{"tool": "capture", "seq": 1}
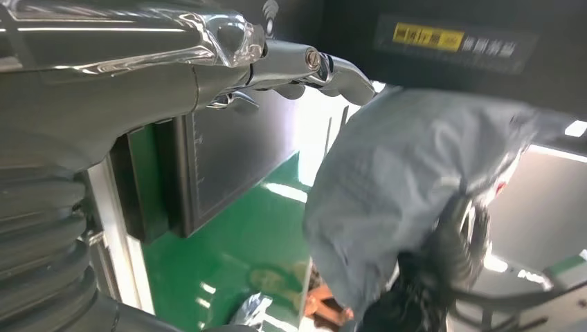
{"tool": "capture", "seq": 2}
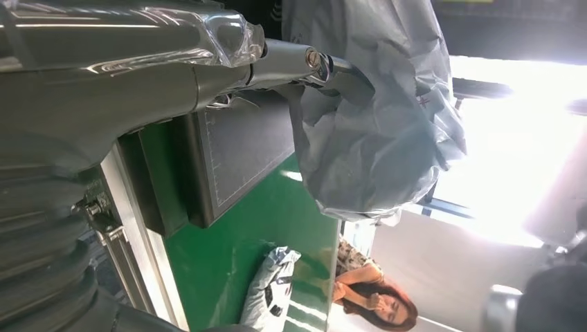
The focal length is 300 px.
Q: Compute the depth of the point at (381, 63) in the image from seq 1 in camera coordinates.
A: ~43.3 cm
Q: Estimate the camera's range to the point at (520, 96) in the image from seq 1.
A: ~37.6 cm
